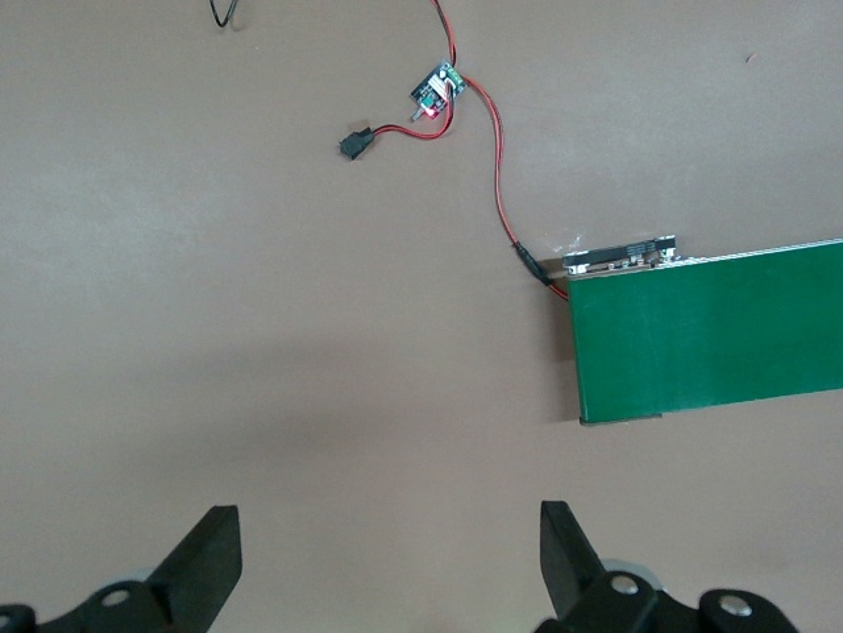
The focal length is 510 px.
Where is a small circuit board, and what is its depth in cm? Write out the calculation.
Position in the image: (428, 95)
Endpoints: (412, 117), (456, 71)
Size in pixels = √((456 - 412)² + (117 - 71)²) = 64 px
True size ≈ 6.4 cm
Distance from the camera = focal length · true size / size in pixels = 510 · 6.4 / 64 = 51.0 cm
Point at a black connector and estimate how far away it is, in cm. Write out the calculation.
Position in the image: (352, 145)
Endpoints: (345, 153), (369, 129)
Size in pixels = √((369 - 345)² + (153 - 129)²) = 34 px
True size ≈ 3.6 cm
Distance from the camera = focal length · true size / size in pixels = 510 · 3.6 / 34 = 54.0 cm
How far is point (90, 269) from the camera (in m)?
0.581
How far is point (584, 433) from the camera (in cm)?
59.7
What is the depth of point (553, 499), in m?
0.612
